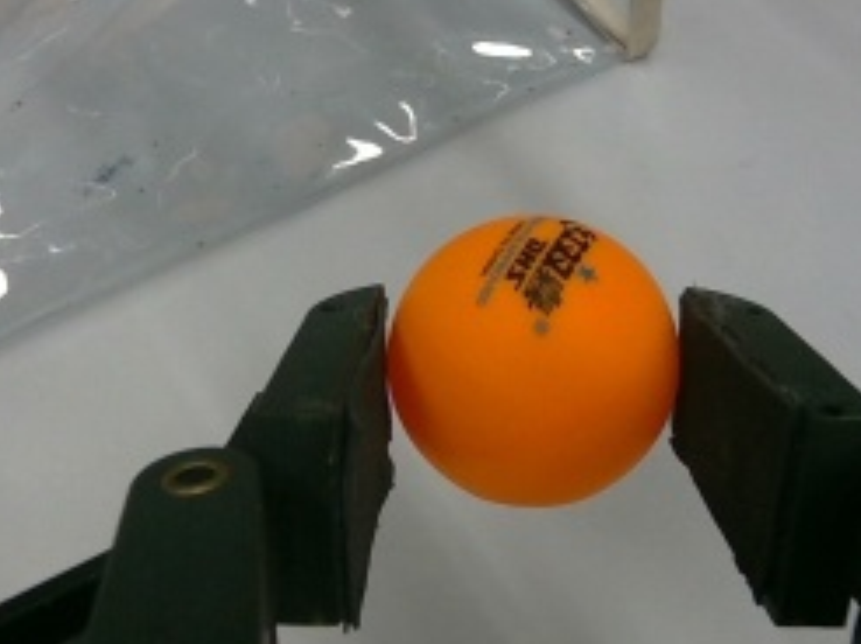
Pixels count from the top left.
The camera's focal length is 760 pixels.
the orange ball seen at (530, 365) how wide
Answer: About 3.4cm, judging by the image.
